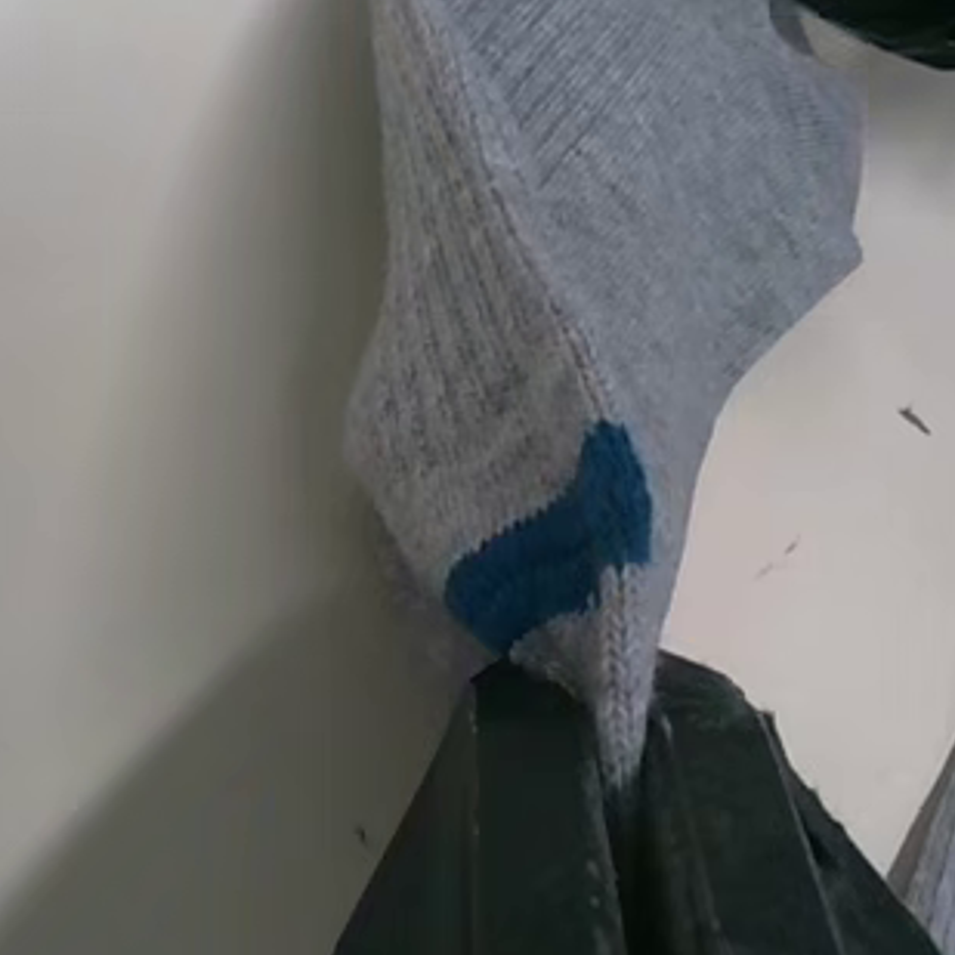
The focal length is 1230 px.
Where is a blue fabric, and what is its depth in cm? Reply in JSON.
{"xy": [530, 576], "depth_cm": 8.4}
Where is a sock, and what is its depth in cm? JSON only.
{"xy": [619, 159], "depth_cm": 12.8}
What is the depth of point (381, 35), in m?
0.114
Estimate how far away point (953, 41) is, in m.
0.189
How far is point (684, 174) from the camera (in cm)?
13.7
